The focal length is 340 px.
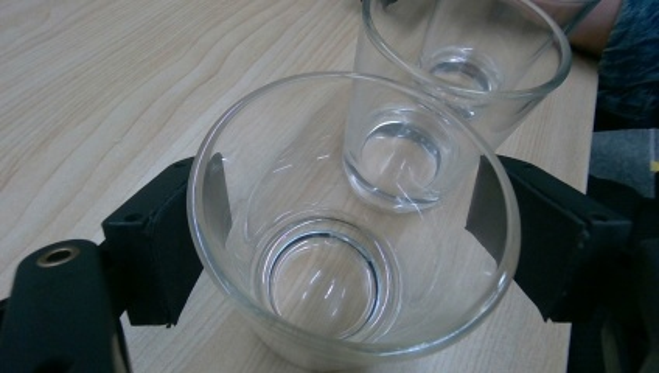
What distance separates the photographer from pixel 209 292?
138mm

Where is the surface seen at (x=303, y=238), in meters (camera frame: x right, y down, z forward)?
(-0.011, 0.024, 0.152)

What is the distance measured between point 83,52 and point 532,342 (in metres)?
0.292

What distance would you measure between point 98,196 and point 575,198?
0.602ft

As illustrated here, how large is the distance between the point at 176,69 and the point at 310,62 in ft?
0.279

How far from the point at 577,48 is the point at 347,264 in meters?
0.262

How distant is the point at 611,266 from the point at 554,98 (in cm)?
20.9

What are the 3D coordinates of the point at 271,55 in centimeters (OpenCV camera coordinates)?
(-3.8, -8.8, 22.7)

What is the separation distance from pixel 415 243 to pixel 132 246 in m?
0.104

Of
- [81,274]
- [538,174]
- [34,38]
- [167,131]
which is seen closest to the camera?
[81,274]

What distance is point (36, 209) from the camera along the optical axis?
151 millimetres

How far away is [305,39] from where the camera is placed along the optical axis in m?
0.240

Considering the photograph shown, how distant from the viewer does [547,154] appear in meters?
0.205

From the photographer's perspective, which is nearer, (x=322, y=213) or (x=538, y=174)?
(x=538, y=174)

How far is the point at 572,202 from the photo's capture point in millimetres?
74

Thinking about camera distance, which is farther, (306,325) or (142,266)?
(306,325)

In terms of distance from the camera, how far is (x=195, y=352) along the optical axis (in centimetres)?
12.7

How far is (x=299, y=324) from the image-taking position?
0.415ft

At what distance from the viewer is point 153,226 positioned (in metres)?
0.069

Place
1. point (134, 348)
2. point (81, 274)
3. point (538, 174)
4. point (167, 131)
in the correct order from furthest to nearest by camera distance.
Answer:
point (167, 131) → point (134, 348) → point (538, 174) → point (81, 274)

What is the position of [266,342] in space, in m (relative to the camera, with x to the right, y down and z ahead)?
(-0.023, 0.060, 0.127)

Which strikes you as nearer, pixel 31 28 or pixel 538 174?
pixel 538 174

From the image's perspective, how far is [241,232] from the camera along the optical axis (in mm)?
124
